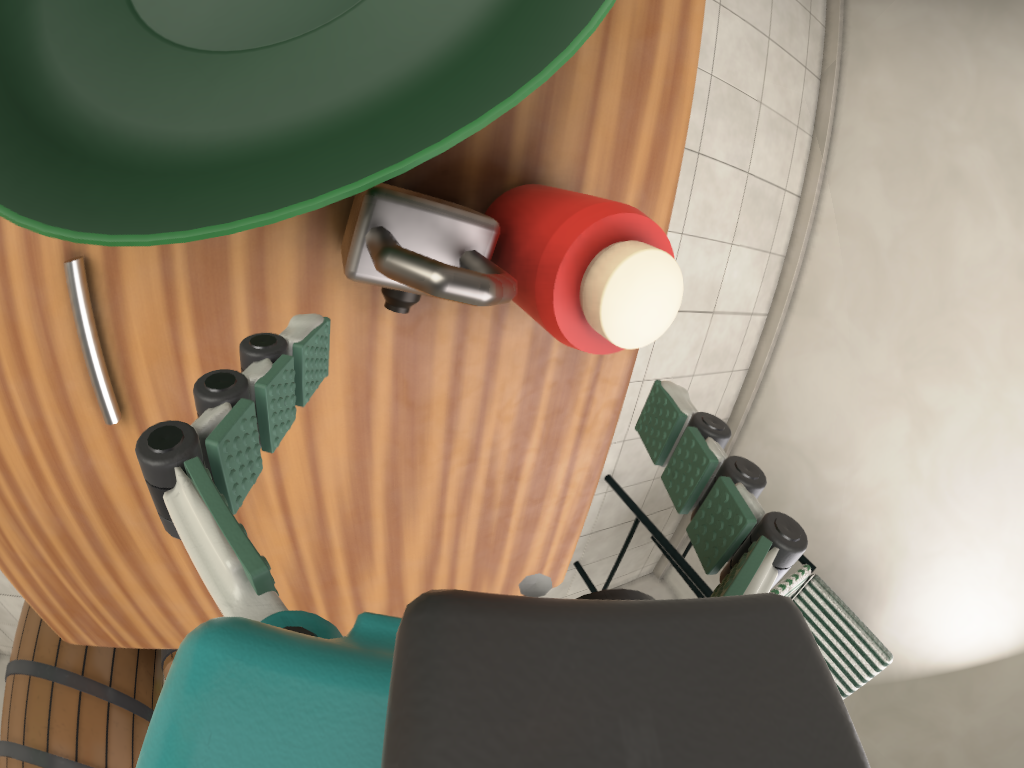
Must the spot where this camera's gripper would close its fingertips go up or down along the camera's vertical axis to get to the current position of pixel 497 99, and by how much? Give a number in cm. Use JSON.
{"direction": "up", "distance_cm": 13.6}

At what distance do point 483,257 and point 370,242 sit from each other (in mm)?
67

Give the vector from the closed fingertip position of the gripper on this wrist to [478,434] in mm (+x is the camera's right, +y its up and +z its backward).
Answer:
(-27, -54, -283)

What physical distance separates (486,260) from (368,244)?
0.07 meters

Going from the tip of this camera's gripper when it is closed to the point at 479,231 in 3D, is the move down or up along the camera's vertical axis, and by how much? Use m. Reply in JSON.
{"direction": "up", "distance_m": 0.091}

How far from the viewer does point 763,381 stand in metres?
1.92

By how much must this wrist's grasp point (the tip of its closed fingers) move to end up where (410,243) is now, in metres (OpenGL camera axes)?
(-0.053, 0.080, -0.090)

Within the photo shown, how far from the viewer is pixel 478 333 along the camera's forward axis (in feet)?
1.23

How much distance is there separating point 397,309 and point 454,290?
0.366 ft

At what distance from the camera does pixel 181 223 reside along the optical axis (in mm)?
149

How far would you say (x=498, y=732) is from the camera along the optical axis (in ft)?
0.05

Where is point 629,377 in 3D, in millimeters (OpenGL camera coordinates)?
(135, 7, -482)

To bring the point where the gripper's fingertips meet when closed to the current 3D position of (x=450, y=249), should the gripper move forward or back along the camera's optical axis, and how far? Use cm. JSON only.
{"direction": "forward", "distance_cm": 10.2}

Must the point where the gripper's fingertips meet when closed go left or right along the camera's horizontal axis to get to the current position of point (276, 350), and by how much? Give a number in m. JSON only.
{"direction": "left", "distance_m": 0.059}

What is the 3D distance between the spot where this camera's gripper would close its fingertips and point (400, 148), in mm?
124

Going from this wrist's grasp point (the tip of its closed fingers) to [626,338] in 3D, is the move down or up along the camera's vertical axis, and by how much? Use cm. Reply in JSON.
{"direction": "up", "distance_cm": 2.2}

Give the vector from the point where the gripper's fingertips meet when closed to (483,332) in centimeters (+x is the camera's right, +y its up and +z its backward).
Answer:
(-1.8, 4.2, -22.7)

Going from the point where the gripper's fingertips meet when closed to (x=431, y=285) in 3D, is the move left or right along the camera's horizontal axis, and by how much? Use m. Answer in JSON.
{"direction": "left", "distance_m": 0.027}

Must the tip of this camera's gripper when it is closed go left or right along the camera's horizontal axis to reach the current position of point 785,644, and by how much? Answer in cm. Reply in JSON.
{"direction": "right", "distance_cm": 2.6}

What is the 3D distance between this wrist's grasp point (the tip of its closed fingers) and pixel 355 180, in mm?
112
